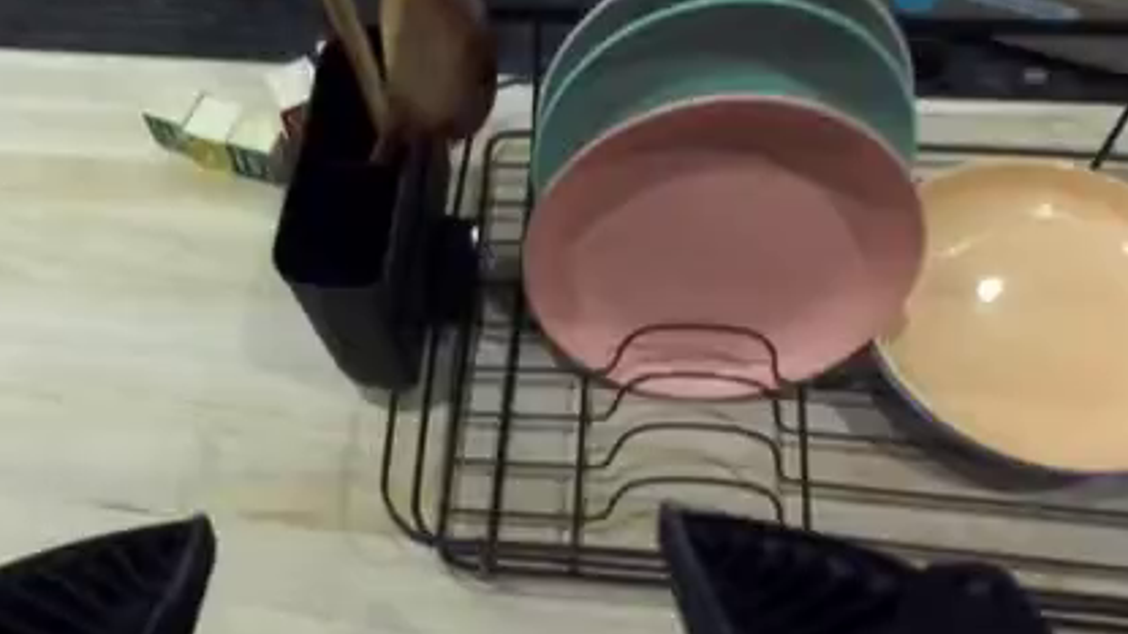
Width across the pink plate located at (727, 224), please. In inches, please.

~6.8 inches.

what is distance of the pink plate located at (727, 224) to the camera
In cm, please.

~46.0 centimetres.

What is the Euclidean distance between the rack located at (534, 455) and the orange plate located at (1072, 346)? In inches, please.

~10.7 inches.

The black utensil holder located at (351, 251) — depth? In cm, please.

~50.4 centimetres.

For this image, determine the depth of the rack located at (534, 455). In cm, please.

~51.9 centimetres.

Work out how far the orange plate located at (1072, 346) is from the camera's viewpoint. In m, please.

~0.492 metres.

